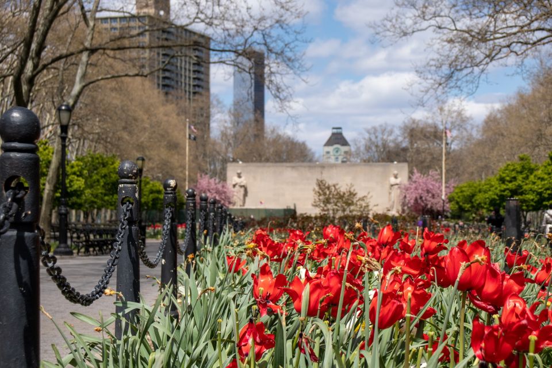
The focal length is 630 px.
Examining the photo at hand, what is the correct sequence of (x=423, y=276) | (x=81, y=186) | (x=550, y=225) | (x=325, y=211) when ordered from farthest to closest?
(x=81, y=186)
(x=325, y=211)
(x=550, y=225)
(x=423, y=276)

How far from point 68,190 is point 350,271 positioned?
27397mm

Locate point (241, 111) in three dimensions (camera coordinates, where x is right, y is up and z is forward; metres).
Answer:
(-4.10, 8.71, 75.88)

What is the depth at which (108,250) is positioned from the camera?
63.6 feet

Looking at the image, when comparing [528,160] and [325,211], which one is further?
[528,160]

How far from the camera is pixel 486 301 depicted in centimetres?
219

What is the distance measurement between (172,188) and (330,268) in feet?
10.2

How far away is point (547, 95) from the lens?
104 ft

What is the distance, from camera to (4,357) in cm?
223

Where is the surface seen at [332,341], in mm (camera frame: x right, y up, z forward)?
(230, -638, 2568)

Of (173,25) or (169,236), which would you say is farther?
(173,25)

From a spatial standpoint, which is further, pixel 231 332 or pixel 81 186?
pixel 81 186

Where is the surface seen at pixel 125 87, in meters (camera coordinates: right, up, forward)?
(-10.20, 6.51, 42.81)

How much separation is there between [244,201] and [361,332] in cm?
4047

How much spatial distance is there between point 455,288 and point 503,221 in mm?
16860

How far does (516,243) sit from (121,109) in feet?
116

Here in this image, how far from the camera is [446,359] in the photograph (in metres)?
2.75

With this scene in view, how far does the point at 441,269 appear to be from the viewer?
253 cm

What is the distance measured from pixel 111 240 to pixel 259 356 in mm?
16838

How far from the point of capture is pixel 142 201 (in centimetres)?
4434

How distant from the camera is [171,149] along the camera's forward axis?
59250 mm

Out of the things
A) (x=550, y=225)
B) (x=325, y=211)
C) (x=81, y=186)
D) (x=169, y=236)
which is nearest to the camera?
(x=169, y=236)

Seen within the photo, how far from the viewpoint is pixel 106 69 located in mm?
33812
